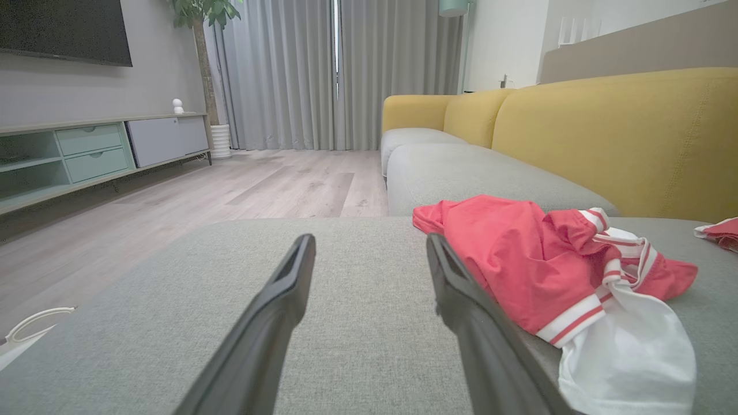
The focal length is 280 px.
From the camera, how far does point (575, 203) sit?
70.4 centimetres

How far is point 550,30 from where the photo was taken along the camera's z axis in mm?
1614

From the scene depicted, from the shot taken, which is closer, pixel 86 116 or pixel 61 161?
pixel 61 161

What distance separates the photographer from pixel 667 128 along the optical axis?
2.071ft

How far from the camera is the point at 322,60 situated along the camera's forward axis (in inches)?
135.54

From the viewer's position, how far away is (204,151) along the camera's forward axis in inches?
105.28

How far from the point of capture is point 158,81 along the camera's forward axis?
8.176 ft

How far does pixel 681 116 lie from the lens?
23.81 inches

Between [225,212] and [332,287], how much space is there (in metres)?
1.492

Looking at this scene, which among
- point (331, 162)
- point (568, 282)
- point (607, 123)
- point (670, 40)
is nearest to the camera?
point (568, 282)

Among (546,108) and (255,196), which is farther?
(255,196)

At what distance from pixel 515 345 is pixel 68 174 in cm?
219.8

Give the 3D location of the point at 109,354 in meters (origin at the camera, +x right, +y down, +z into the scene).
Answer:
(-0.225, 0.117, 0.233)

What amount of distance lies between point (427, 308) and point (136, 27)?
3.266 meters

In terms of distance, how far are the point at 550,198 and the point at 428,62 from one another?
3.320m

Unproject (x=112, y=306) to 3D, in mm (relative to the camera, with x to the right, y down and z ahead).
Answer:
(-277, 94, 294)

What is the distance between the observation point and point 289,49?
3407mm
